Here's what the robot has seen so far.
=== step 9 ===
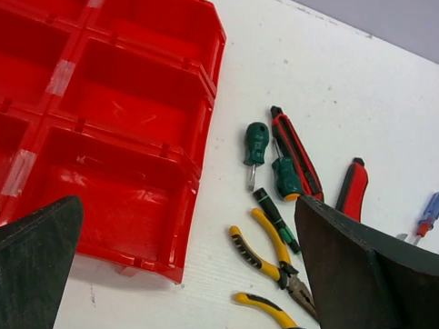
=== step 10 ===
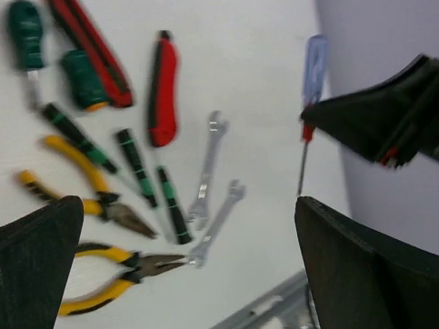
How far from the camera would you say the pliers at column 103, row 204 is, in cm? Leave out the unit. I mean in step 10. 35.3
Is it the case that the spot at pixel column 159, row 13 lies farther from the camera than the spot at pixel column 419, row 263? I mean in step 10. yes
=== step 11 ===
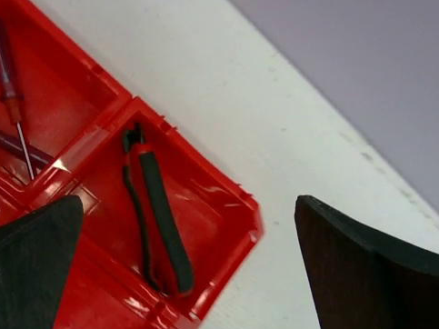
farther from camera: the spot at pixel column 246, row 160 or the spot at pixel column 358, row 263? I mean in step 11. spot at pixel column 246, row 160
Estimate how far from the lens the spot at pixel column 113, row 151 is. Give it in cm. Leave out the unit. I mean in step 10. 38.3
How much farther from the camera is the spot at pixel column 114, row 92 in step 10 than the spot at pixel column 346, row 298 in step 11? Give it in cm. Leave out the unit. 27.5
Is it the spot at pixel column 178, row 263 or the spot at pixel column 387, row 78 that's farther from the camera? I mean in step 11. spot at pixel column 387, row 78
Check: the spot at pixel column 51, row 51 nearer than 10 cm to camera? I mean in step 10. no
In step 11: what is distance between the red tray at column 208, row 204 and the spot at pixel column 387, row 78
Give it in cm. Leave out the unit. 22.6
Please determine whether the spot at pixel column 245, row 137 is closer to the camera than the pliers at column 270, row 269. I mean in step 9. no
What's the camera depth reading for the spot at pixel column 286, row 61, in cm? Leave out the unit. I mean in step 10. 70.6
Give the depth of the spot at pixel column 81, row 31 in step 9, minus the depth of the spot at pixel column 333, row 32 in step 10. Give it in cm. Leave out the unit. -46.9
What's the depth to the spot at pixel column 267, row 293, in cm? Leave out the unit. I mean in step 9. 42.6
